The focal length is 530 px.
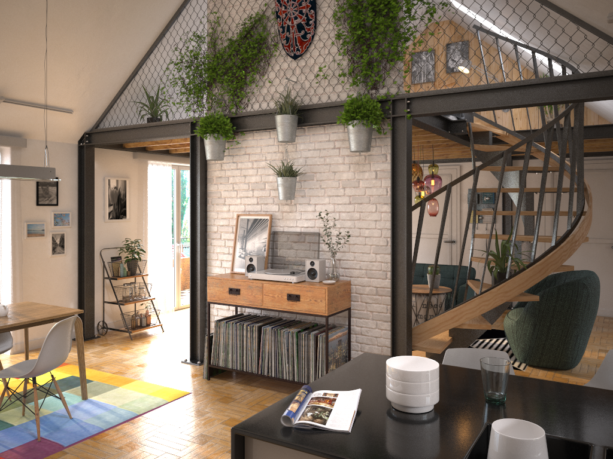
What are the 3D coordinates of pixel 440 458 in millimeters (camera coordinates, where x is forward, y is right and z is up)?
(1452, 368, -689)

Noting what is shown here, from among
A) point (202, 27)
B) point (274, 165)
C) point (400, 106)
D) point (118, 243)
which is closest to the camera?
point (400, 106)

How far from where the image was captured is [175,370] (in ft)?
17.1

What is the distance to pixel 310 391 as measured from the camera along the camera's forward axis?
75.0 inches

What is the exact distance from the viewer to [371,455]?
147 centimetres

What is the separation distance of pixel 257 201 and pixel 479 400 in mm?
3545

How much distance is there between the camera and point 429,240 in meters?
9.13

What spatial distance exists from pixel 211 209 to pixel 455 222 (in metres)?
4.87

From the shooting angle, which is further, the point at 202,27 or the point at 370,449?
the point at 202,27

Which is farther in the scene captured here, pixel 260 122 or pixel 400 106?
pixel 260 122

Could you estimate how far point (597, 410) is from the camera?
5.87 feet

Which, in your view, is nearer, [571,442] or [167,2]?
[571,442]

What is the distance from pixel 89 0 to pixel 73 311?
287 cm

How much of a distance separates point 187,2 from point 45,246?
10.5 feet

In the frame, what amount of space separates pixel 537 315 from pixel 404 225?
1.86 metres

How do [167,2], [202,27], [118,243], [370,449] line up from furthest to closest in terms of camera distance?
[118,243] → [202,27] → [167,2] → [370,449]

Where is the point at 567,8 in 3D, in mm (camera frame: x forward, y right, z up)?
(3656, 1801, 1374)

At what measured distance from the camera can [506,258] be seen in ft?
15.3

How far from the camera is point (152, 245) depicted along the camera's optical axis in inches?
294

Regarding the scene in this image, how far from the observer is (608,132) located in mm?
5748

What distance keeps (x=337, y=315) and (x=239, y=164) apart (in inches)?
69.6

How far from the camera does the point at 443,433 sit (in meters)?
1.61

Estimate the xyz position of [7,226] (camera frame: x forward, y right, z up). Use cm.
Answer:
(567, -320, -21)
